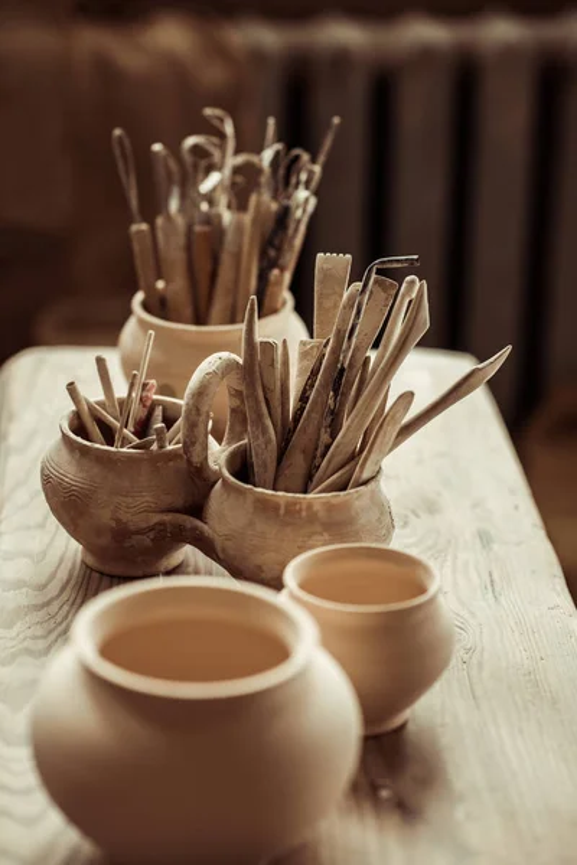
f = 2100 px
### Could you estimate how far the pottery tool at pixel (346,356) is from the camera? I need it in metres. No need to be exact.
1.2 m

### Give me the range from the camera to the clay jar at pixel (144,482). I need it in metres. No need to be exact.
1.2 m

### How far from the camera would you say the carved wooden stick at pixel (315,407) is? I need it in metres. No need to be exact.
1.2 m

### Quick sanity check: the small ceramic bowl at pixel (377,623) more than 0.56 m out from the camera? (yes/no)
yes

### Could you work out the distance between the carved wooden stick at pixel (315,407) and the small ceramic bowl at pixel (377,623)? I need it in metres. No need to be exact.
0.2 m

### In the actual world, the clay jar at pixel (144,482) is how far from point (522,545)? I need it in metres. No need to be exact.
0.3 m

